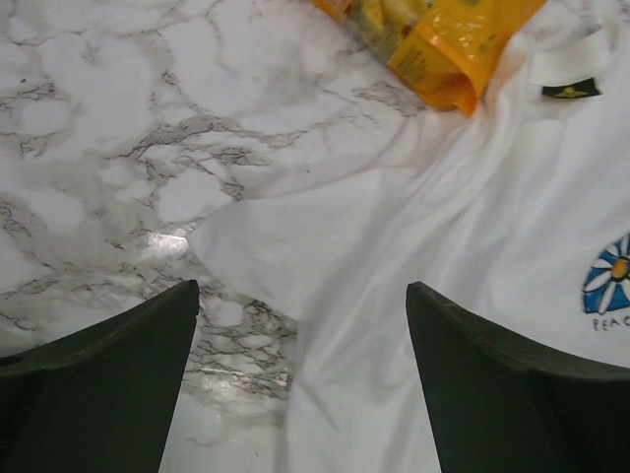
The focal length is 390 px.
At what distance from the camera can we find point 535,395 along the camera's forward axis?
6.2cm

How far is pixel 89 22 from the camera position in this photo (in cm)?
29.5

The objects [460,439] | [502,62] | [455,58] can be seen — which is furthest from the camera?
[502,62]

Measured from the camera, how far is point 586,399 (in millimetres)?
50

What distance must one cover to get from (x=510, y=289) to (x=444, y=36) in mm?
204

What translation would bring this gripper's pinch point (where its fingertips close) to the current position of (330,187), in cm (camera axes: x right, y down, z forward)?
(1.6, -5.8, 13.4)

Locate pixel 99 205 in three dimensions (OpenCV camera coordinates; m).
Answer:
(-0.170, -0.028, 0.298)

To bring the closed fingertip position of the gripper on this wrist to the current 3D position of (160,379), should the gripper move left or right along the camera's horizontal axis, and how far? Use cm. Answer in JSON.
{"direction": "left", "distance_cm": 4.1}

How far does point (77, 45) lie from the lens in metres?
0.294

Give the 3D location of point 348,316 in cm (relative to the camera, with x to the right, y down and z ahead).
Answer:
(2.5, 6.1, 31.3)

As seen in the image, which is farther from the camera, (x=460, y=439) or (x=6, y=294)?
(x=6, y=294)

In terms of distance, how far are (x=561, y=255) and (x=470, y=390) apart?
29.4cm

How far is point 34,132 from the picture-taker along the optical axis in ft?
0.958

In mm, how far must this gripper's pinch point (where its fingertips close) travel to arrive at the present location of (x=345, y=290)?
165

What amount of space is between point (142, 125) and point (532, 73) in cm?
32.5

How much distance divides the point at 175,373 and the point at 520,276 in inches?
11.55

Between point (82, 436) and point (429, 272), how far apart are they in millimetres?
260

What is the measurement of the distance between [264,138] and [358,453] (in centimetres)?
27.3

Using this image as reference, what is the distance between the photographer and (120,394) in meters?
0.092

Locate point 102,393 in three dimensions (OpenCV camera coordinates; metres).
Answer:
(-0.047, 0.034, 0.084)

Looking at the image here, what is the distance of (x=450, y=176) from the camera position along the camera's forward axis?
285 mm

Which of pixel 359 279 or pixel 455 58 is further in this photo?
pixel 359 279

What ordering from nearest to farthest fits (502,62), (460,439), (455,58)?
(460,439)
(455,58)
(502,62)

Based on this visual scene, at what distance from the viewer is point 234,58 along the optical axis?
0.306 metres

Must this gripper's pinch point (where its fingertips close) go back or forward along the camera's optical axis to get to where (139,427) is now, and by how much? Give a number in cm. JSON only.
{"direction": "back", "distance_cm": 4.8}

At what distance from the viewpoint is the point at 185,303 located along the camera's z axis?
13.6cm

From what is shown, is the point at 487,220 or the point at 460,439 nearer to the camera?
the point at 460,439
